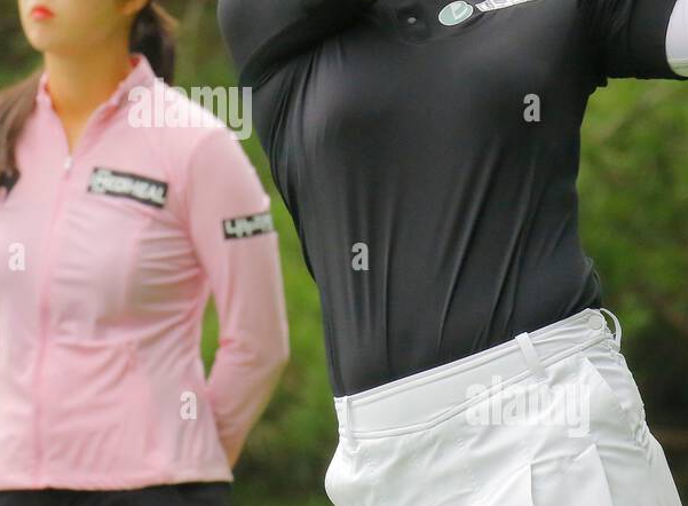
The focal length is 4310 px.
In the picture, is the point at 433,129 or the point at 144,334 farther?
the point at 144,334

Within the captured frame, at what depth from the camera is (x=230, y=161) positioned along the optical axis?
28.5ft

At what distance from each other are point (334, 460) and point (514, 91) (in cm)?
69

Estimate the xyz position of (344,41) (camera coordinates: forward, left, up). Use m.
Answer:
(5.85, 0.00, 0.29)

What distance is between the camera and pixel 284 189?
243 inches

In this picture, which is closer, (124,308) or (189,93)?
(124,308)

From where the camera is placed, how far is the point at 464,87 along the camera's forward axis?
221 inches

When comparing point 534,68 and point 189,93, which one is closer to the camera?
point 534,68

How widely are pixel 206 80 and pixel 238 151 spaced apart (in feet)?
19.1

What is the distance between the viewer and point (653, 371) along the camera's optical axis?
16127mm

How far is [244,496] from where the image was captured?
552 inches

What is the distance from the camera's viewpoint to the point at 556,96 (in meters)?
5.67

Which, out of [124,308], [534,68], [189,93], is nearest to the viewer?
[534,68]

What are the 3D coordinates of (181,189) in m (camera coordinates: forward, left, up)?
(8.63, 0.33, 0.13)

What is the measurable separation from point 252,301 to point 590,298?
301cm

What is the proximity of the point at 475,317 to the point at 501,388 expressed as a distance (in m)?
0.11

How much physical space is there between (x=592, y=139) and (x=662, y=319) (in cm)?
184

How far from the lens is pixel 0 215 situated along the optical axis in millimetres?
8715

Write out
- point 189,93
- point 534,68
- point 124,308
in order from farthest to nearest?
1. point 189,93
2. point 124,308
3. point 534,68

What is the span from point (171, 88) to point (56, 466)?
1.04 meters

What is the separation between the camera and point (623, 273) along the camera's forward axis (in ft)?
44.9

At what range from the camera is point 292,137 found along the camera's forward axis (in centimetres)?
594

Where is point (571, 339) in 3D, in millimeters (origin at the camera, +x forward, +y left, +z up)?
(5611, -295, -112)
